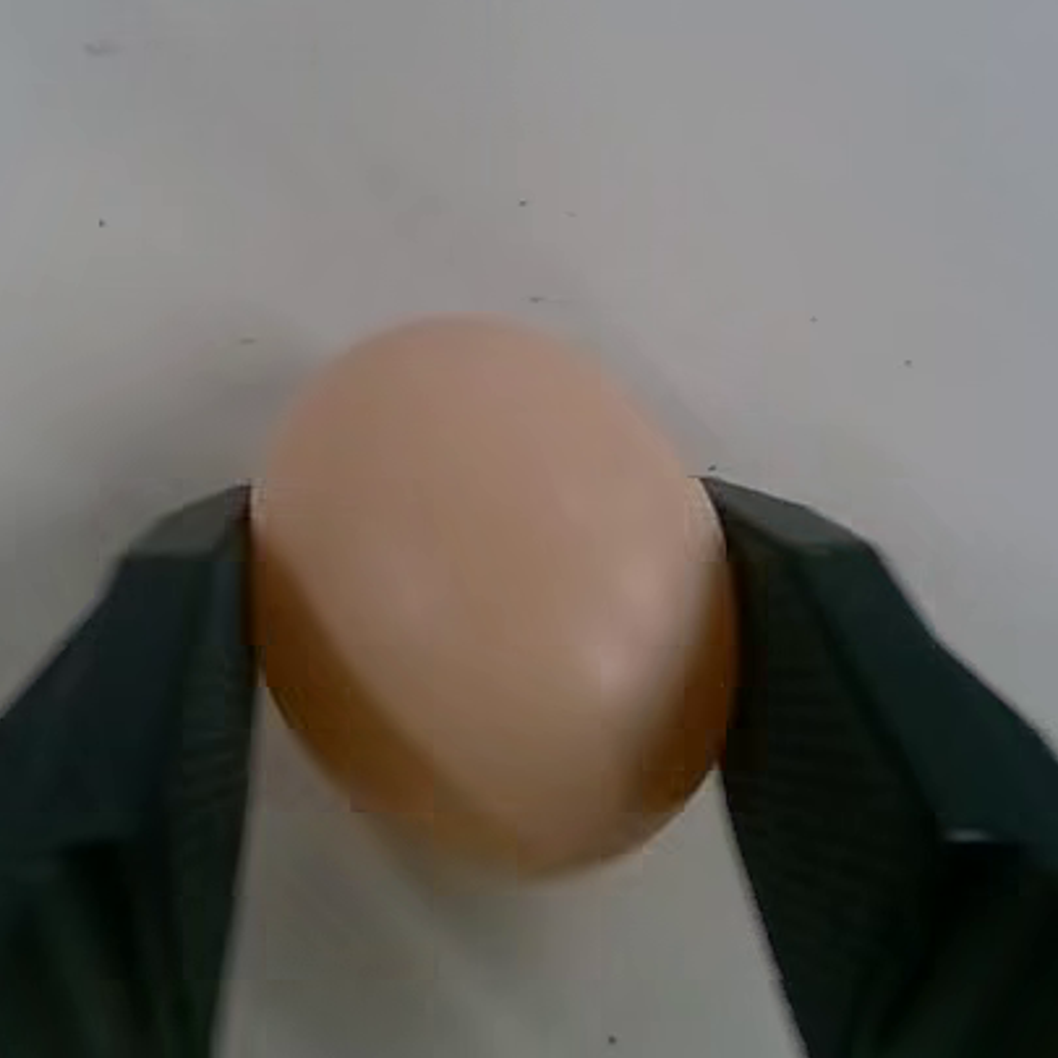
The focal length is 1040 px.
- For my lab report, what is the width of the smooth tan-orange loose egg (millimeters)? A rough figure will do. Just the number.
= 38
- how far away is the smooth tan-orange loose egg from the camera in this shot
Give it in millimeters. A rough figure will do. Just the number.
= 76
